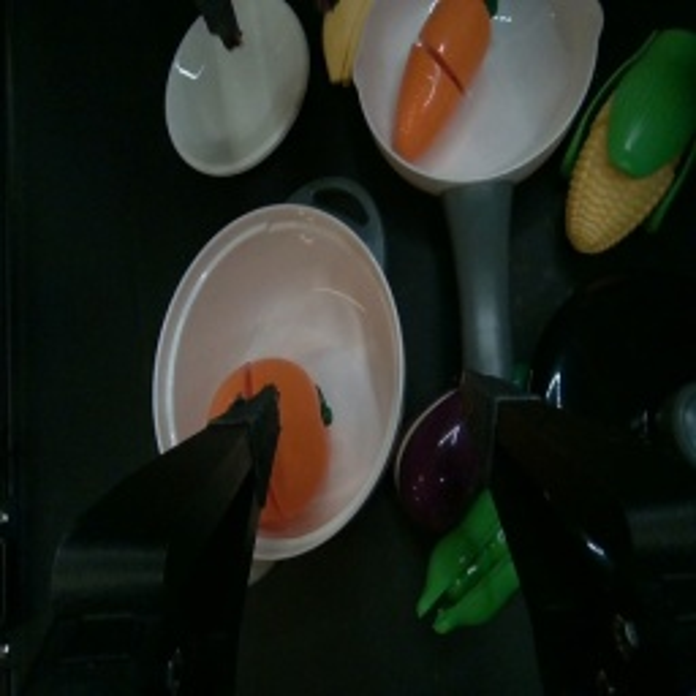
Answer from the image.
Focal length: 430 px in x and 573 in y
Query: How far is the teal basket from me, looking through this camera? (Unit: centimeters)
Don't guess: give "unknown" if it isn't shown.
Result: unknown
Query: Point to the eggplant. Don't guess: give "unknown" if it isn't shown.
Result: (449, 449)
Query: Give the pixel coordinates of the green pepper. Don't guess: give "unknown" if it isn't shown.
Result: (477, 577)
